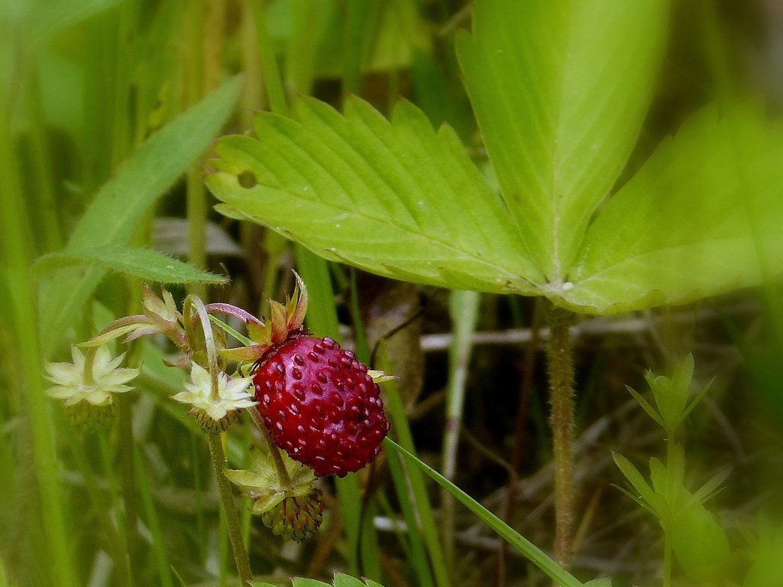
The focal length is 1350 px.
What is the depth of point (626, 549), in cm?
17.5
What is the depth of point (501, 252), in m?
0.14
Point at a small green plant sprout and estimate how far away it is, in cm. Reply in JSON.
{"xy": [672, 477], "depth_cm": 12.1}
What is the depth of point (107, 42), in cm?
16.1
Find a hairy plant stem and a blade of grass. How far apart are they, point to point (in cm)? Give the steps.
Hairy plant stem: pixel (561, 430), depth ≈ 13.7 cm
Blade of grass: pixel (533, 555), depth ≈ 11.6 cm
Gap across the image ≈ 1.2 cm
Depth gap = 13.7 − 11.6 = 2.1 cm
Total distance = √(gap across the image² + depth gap²) = √(1.2² + 2.1²) = 2.4 cm
